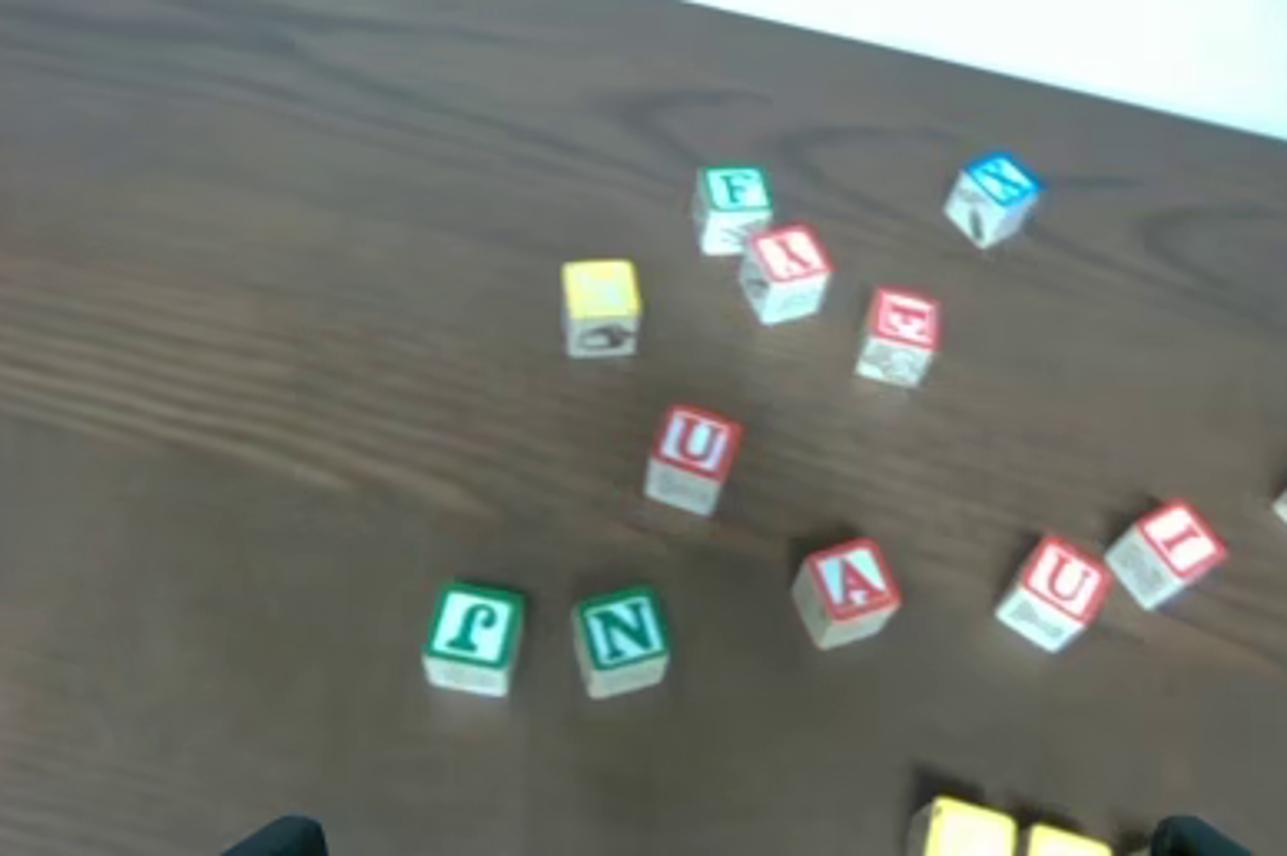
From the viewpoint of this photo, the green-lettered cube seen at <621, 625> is 15.6 inches away.
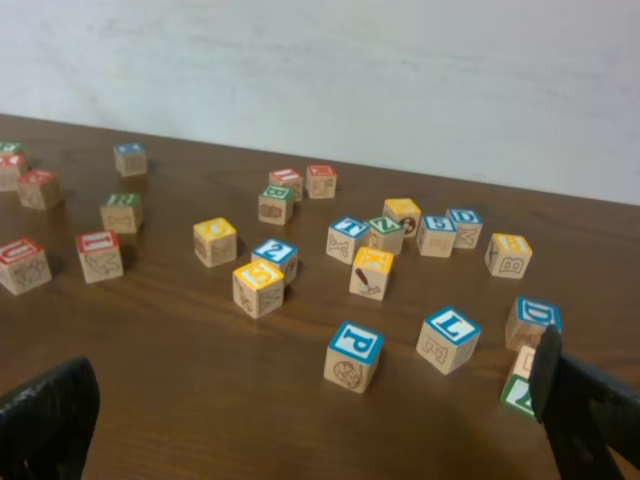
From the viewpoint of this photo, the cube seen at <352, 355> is 11.0 inches away.
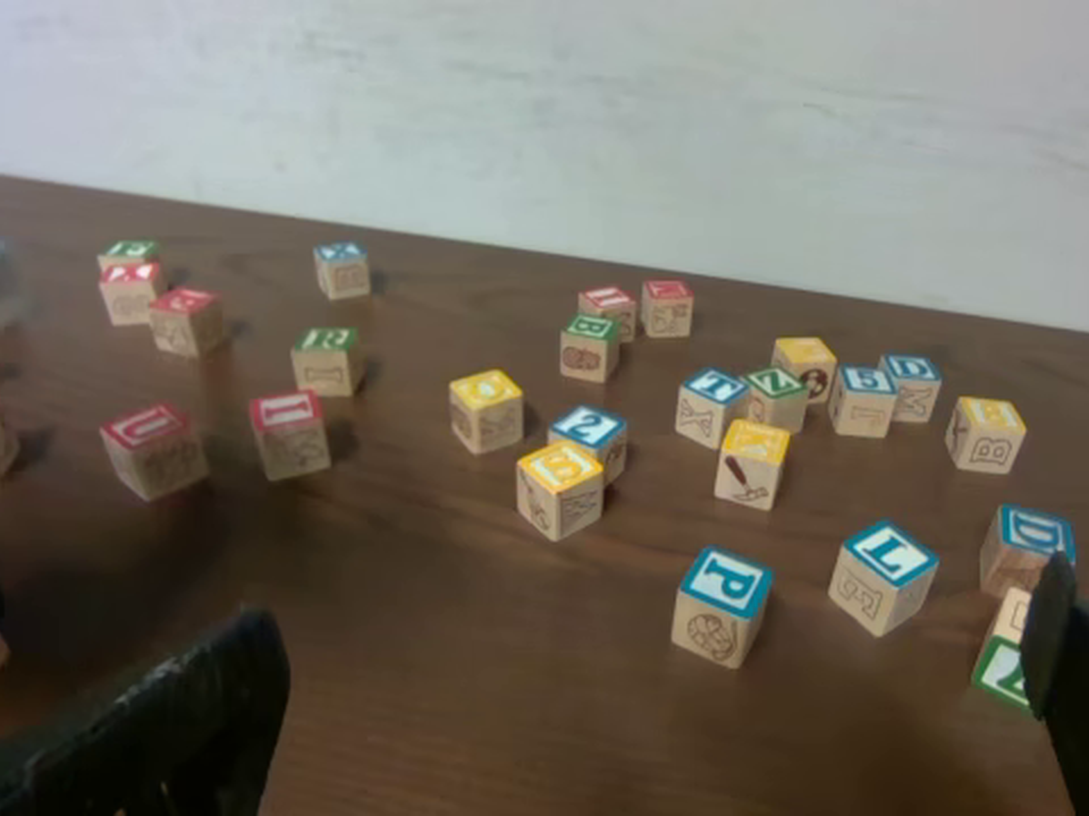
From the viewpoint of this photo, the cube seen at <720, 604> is 11.0 inches away.
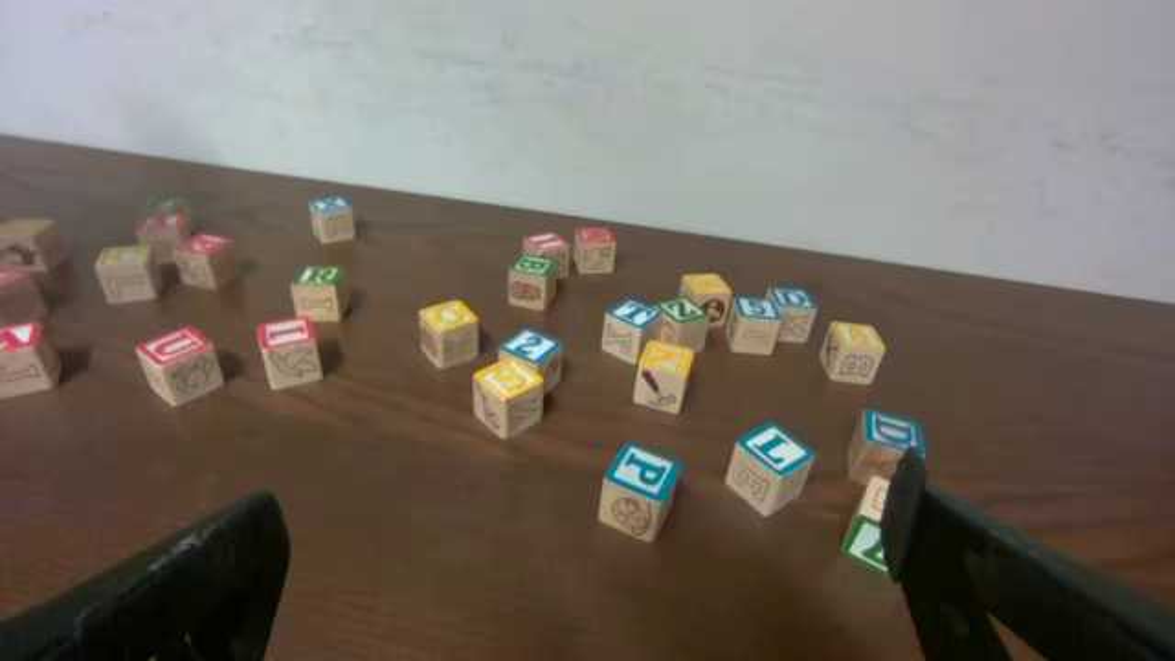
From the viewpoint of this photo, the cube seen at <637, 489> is 11.0 inches away.
